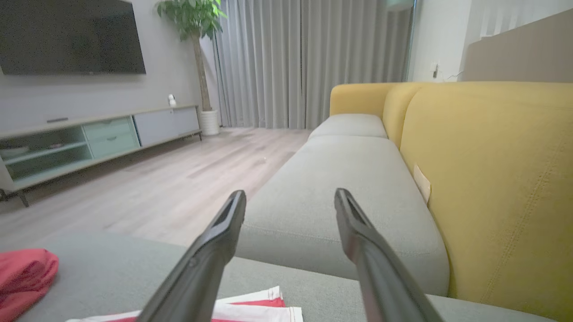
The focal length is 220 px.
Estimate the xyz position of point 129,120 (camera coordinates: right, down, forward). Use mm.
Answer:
(-1518, -567, 2089)

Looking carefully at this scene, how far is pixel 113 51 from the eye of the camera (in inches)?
84.22

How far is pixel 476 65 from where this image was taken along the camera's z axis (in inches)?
45.17

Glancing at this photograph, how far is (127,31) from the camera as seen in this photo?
223.4 centimetres

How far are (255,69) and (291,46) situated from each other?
2.281 ft

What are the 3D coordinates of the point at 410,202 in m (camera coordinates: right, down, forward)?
(0.368, 0.072, 0.652)

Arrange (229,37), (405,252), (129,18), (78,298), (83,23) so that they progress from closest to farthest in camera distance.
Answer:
(78,298)
(405,252)
(83,23)
(129,18)
(229,37)

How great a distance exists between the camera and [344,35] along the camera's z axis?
3124 millimetres

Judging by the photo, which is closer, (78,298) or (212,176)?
(78,298)

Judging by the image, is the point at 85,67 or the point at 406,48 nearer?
the point at 85,67

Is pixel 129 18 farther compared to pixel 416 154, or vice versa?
pixel 129 18

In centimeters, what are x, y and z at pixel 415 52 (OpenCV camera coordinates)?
(152.0, -148.7, 254.6)

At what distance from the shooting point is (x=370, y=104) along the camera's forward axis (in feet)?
8.246

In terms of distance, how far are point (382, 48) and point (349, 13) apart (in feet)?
2.206

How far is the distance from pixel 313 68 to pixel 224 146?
1.866 meters

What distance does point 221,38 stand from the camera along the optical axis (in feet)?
11.823

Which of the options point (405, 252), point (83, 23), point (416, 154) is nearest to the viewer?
point (405, 252)

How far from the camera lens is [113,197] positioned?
1.547 m

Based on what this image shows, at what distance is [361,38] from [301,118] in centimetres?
142.6

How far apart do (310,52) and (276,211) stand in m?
3.395

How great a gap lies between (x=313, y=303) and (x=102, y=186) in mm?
2084

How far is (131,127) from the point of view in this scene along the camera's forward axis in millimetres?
2122

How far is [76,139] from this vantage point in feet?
5.675
